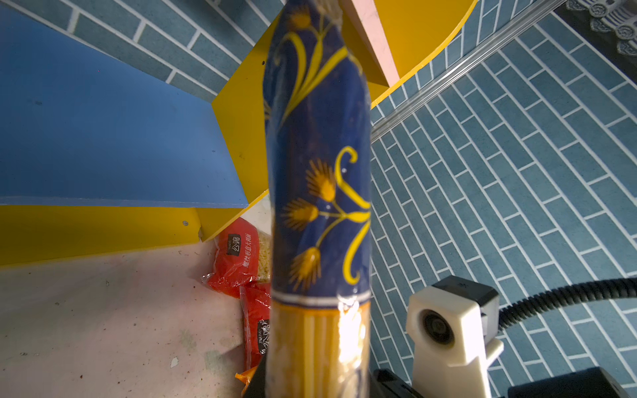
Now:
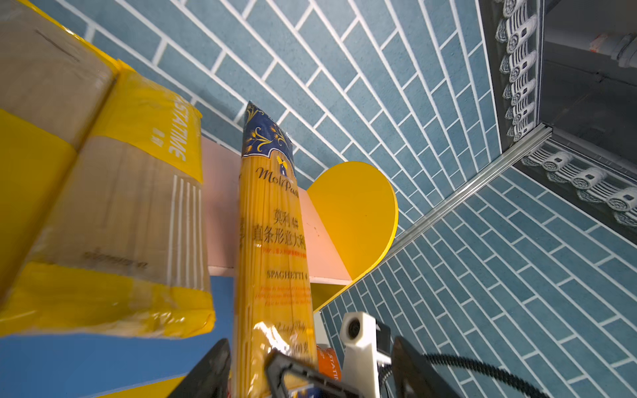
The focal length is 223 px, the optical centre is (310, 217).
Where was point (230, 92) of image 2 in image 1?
out of view
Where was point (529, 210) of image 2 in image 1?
[556, 69]
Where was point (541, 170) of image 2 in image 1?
[585, 16]
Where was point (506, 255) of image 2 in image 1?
[515, 122]
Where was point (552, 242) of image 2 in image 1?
[569, 105]
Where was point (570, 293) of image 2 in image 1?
[569, 156]
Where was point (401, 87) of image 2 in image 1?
out of view
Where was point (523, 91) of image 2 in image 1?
out of view
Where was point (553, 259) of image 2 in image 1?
[564, 123]
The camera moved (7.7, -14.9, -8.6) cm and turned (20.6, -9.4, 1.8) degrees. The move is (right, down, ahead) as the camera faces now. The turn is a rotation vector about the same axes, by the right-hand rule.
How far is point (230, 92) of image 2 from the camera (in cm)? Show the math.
Same point in image 1: out of view, so can't triangulate
Depth by eye ≈ 36.1 cm
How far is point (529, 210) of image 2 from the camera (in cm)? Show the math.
Same point in image 1: (556, 69)
Lens distortion: small, but non-square pixels can throw off triangulation
Depth by eye ≈ 63.2 cm
